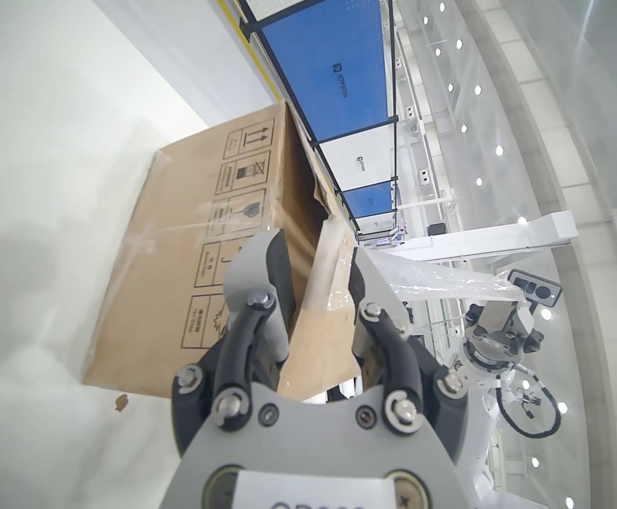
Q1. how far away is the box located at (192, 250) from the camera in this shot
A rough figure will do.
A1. 16cm.

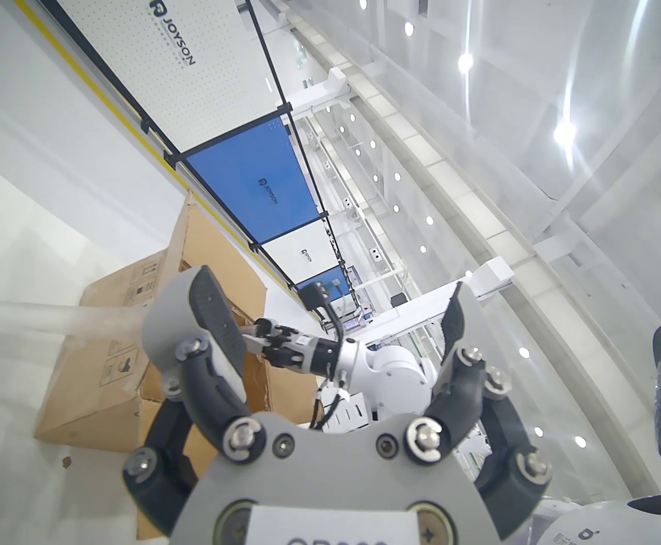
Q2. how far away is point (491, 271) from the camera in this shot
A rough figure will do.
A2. 739cm.

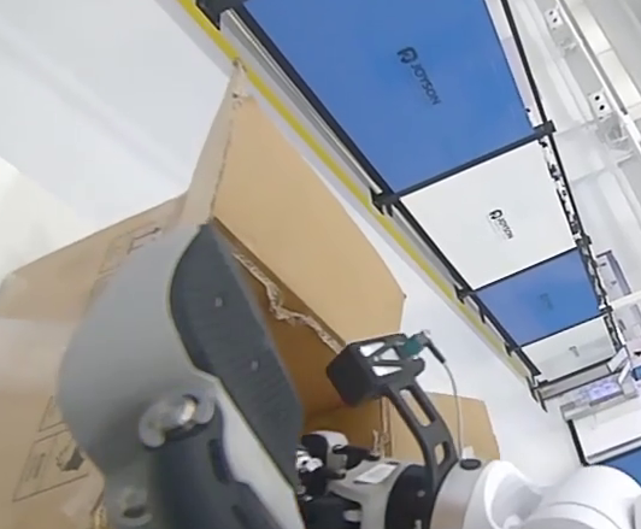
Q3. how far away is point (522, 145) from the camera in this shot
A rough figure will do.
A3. 323cm.

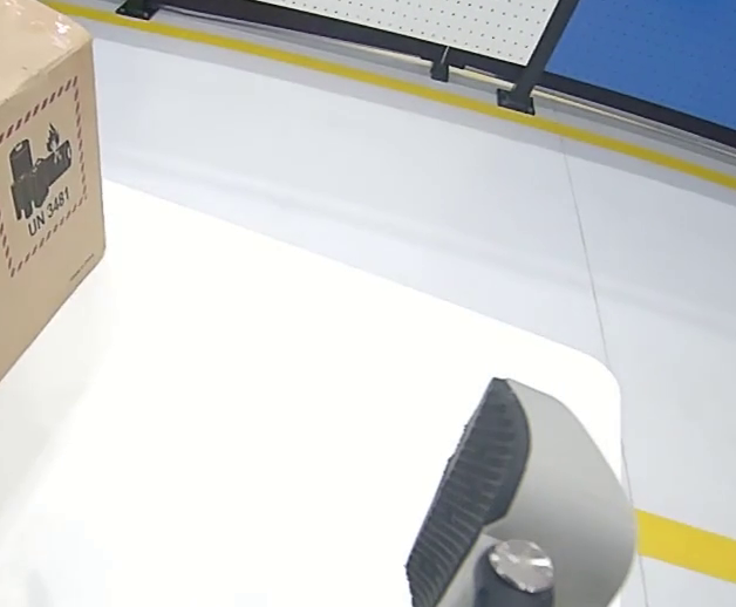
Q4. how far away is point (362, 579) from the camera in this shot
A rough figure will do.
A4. 31cm.

